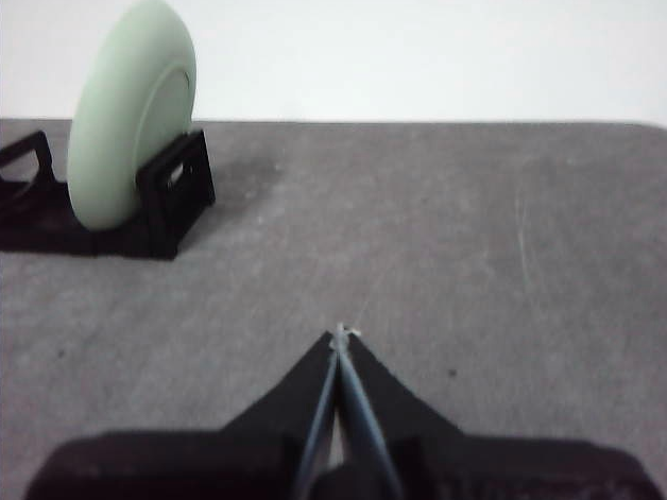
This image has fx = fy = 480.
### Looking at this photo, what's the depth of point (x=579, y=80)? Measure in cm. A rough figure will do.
approx. 68 cm

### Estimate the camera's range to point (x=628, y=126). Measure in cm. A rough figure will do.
approx. 68 cm

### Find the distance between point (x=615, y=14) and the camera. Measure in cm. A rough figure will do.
approx. 63 cm

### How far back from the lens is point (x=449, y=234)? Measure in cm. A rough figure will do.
approx. 43 cm

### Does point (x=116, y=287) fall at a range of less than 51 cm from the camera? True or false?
true

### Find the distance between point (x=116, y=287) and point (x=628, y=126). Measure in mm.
approx. 695 mm

